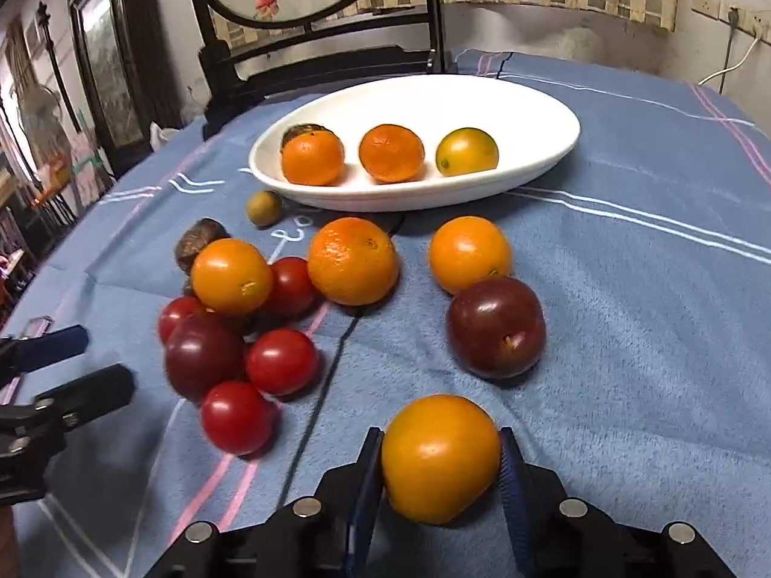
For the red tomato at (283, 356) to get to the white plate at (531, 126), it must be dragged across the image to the right.
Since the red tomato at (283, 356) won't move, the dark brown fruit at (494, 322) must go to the left in the image to meet it.
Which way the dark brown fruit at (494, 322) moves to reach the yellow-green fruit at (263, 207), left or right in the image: left.
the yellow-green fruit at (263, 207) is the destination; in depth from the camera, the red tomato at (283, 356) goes farther
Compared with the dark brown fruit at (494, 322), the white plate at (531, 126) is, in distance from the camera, farther.
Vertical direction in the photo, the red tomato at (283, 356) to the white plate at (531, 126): up.
